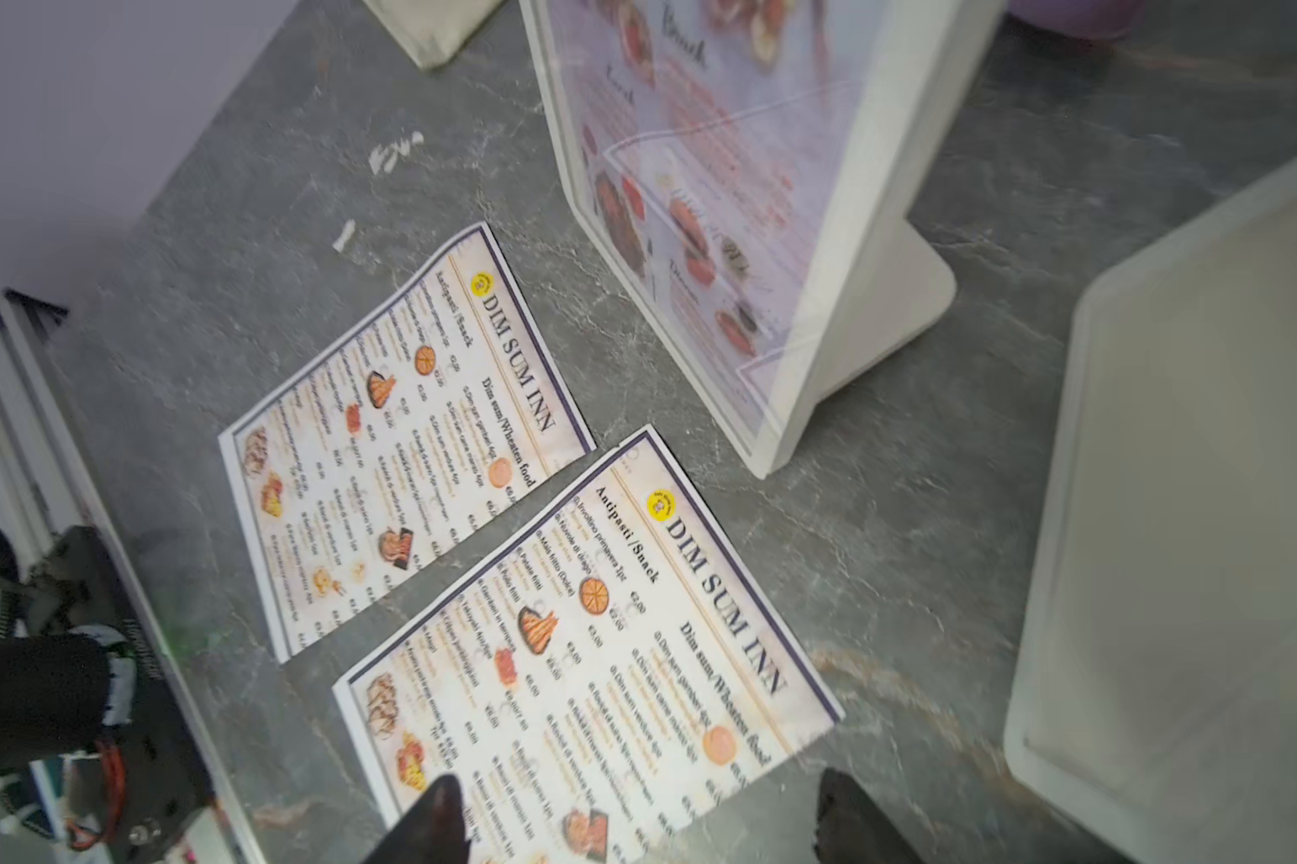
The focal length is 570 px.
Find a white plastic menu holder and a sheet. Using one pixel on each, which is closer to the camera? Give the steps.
White plastic menu holder: at (748, 123), depth ~ 12.6 cm
Sheet: at (603, 677), depth ~ 25.1 cm
Compare the depths: 12.6 < 25.1
Answer: white plastic menu holder
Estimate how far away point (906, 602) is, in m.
0.218
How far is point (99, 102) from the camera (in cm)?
37.7
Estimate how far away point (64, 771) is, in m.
0.325
